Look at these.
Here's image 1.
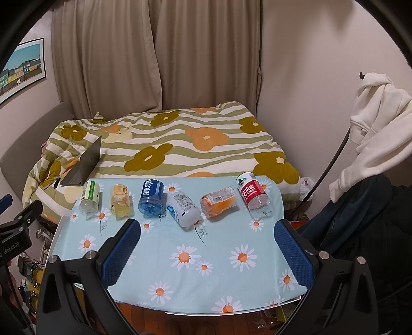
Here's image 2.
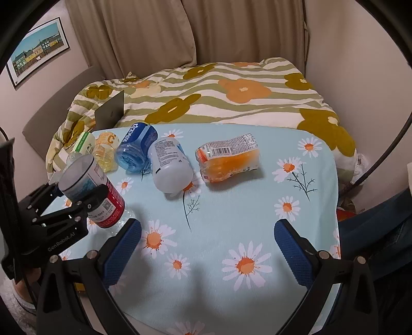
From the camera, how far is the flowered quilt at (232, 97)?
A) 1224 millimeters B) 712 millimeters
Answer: B
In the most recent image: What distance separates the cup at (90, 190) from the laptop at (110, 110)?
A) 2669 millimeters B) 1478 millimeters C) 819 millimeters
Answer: C
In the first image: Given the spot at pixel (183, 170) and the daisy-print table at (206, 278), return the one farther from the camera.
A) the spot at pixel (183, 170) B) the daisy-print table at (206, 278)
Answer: A
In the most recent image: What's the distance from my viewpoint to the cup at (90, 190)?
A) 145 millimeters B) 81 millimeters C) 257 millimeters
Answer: A
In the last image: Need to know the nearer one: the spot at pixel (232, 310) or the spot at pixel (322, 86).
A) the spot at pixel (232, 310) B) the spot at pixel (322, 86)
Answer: A
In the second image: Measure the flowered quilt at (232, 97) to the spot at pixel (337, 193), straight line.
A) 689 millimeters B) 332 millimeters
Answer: A
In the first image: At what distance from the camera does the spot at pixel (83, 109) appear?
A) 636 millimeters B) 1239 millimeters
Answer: B
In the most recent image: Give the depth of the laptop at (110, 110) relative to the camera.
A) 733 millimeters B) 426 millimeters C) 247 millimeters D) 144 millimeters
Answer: A
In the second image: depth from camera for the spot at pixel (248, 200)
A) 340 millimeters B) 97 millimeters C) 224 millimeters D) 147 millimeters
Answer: C
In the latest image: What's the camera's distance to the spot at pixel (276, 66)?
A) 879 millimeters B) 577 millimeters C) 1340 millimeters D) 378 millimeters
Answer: A
